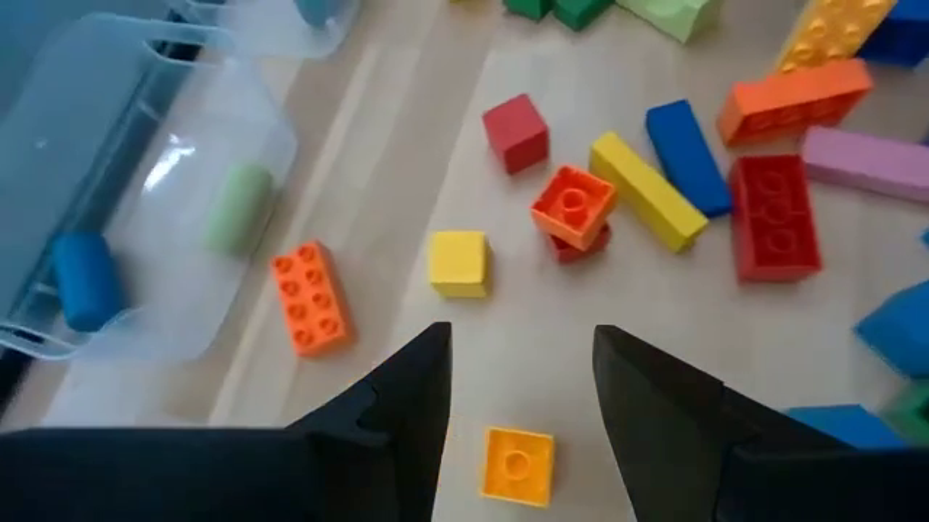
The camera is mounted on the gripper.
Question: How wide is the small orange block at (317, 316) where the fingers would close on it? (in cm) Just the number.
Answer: 3.4

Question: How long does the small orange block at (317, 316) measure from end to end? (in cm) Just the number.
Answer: 6.5

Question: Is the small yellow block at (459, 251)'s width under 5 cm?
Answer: yes

